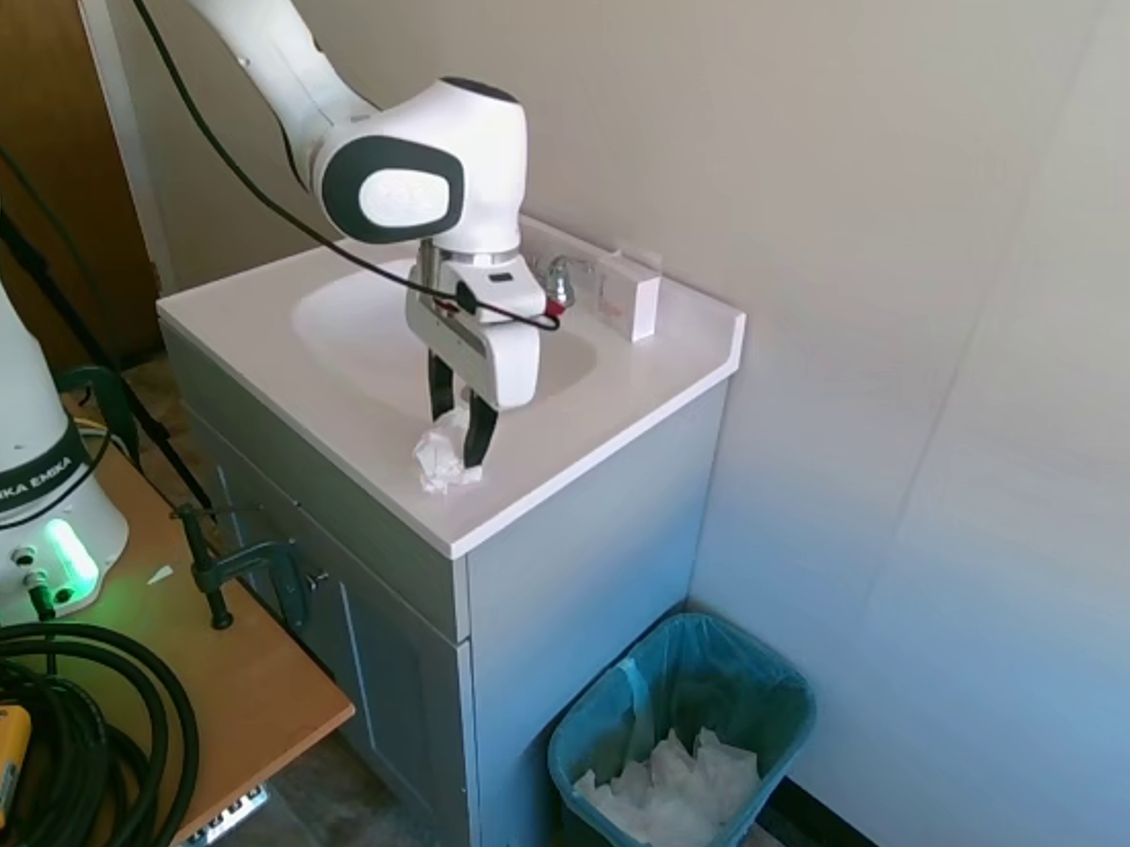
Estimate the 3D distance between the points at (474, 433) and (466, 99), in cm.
29.7
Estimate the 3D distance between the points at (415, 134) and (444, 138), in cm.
2.3
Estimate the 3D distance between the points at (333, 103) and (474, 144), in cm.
13.9
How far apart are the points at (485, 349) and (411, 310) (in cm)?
15.0
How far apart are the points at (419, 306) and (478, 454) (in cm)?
15.8
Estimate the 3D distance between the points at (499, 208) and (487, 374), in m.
0.141
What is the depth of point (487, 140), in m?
0.642
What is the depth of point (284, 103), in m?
0.669
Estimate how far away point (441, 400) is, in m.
0.826
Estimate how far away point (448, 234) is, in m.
0.676
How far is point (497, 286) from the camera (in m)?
0.677
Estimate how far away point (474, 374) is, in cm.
72.0
